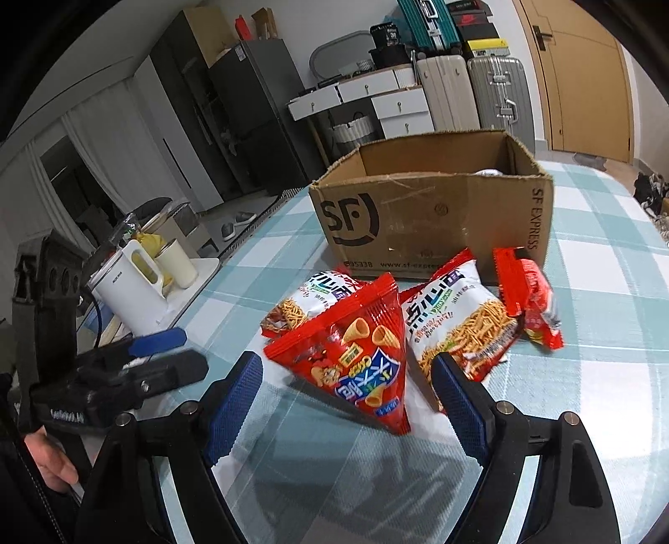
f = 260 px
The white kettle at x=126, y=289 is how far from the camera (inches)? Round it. Approx. 21 inches
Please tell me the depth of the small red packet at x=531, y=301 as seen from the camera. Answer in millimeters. Approx. 146 millimeters
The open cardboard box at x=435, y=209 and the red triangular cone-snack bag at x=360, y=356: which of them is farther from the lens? The open cardboard box
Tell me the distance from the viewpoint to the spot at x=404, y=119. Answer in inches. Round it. Approx. 66 inches
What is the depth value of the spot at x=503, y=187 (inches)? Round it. Approx. 6 inches
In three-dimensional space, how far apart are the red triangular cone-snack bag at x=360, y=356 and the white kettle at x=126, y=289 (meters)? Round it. Approx. 0.75 meters
